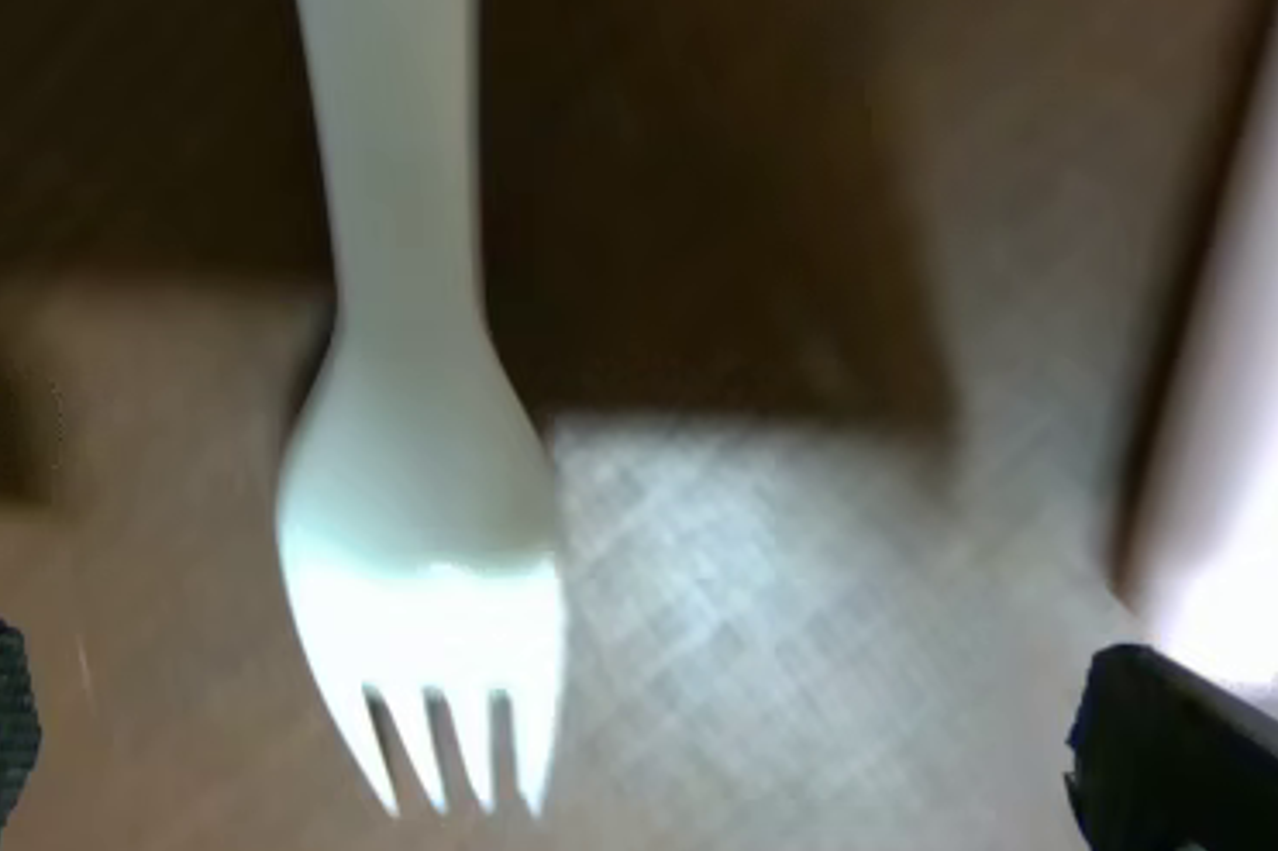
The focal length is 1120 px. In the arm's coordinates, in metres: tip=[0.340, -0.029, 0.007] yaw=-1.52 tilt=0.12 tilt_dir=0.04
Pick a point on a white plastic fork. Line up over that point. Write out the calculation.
White plastic fork: pixel (421, 511)
Going straight down, the gripper lands at: (543, 595)
Offset right in the image: about -0.013 m
Offset up in the image: about 0.010 m
Image right, in the arm's axes = (cos(yaw), sin(yaw)) = (cos(-1.52), sin(-1.52)) = (0.051, -0.999)
Image up, in the arm's axes = (-sin(yaw), cos(yaw)) = (0.999, 0.051)
Move = offset right * image right + offset up * image up = -0.013 * (0.051, -0.999) + 0.010 * (0.999, 0.051) = (0.009, 0.013) m
Goal = tip + move = (0.340, -0.029) + (0.009, 0.013) = (0.349, -0.016) m
Distance to move = sqrt(0.009^2 + 0.013^2) = 0.016 m
Already lined up (within 0.02 m)? 0.016 < 0.02, so yes
